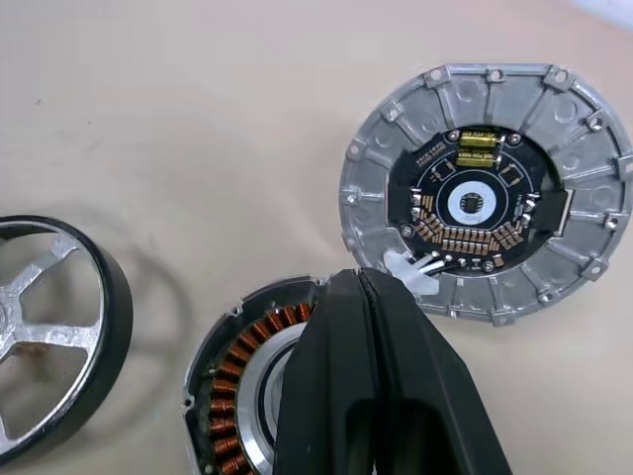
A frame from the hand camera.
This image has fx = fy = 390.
Identify whichever of the spot at pixel (x=572, y=118) and the spot at pixel (x=442, y=391) lies farther from the camera.

spot at pixel (x=572, y=118)

How far away from the viewer does the motor housing located at (x=232, y=380) sit in centimeters?

12.5

What's the spatial distance between the spot at pixel (x=426, y=303) and the lid located at (x=485, y=203) in centimeters?

4.0

For this image, determine the depth of the lid located at (x=485, y=203). I need it in centimeters.

12.8

Tell me how far into the scene the spot at pixel (x=251, y=459) sits, measured from the camera. I need it in centimeters.

11.2

Please report the distance between the lens and the spot at pixel (x=426, y=303). I need it in centimeters.

14.0

How far apart, point to point, are the spot at pixel (x=251, y=459) and the motor housing located at (x=232, y=380) in centimeters?

2.4

Estimate the camera's range to the spot at pixel (x=459, y=302). I need it in centimeters.

13.7

